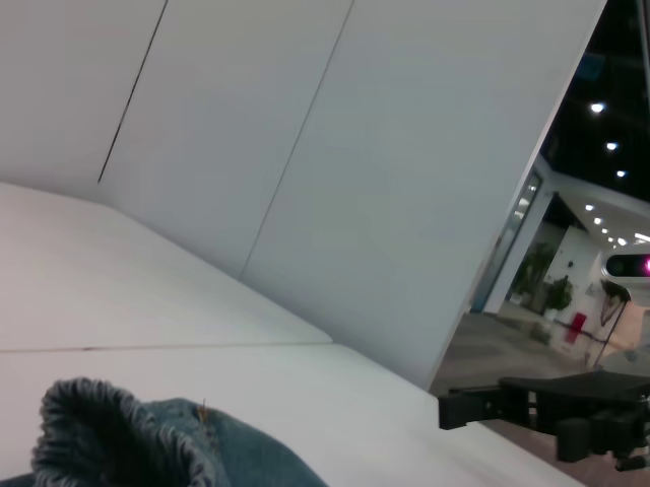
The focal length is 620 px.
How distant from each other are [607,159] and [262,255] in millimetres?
5049

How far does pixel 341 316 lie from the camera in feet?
3.31

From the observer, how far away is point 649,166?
522.3 cm

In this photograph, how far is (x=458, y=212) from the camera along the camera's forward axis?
941mm

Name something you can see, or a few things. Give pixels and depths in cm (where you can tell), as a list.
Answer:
- lit hallway [589, 294]
- wall panel [406, 183]: 98.4 cm
- waistband [96, 420]

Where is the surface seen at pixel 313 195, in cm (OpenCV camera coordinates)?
(-0.9, -8.8, 106.1)

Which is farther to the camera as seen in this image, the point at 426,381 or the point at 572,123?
the point at 572,123

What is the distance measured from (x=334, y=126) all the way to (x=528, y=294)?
421.3 cm

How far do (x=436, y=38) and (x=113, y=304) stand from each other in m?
0.65

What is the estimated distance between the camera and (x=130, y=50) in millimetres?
1172

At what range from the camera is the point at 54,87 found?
1.08 m

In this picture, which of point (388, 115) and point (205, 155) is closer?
point (388, 115)

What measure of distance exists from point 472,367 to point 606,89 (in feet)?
7.85

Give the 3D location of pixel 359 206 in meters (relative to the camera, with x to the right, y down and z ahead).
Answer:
(0.067, -0.066, 1.018)

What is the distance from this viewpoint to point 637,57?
4.28m

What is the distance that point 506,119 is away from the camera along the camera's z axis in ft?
3.03

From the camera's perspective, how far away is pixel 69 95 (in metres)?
1.11

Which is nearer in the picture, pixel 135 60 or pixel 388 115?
pixel 388 115
